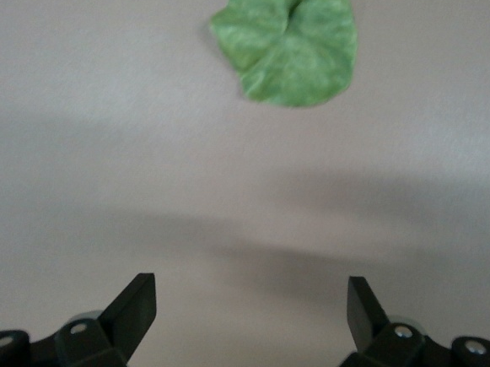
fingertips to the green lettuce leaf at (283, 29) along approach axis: 8.6cm.
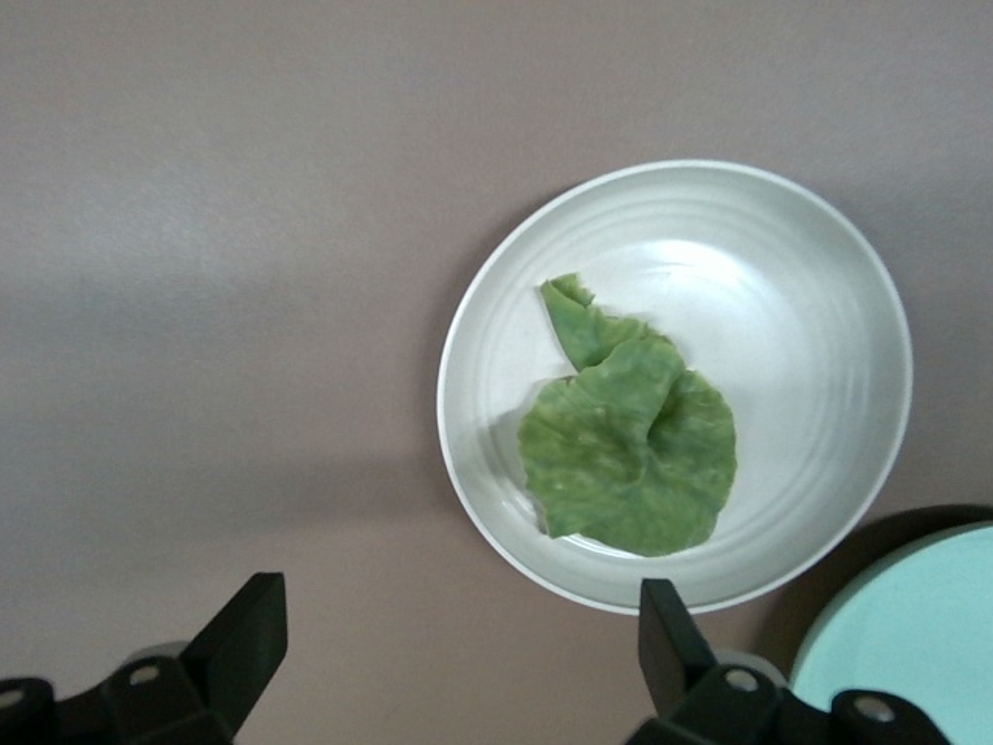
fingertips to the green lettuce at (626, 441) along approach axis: 9.4cm.
